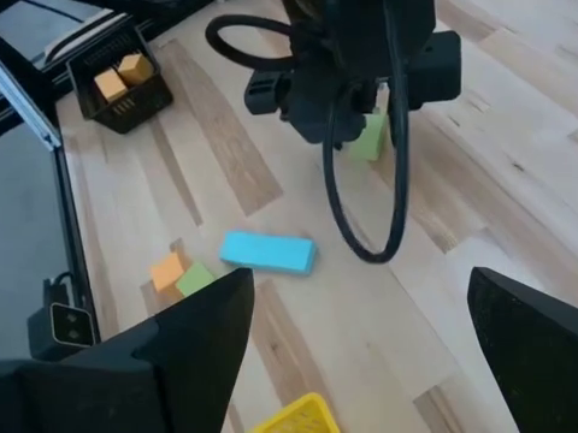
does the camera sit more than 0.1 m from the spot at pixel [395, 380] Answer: yep
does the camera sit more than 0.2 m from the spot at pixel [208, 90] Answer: yep
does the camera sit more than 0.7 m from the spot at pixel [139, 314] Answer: nope
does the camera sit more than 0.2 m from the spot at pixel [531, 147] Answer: yep
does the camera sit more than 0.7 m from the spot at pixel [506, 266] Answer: nope
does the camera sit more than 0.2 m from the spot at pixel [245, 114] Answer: yep
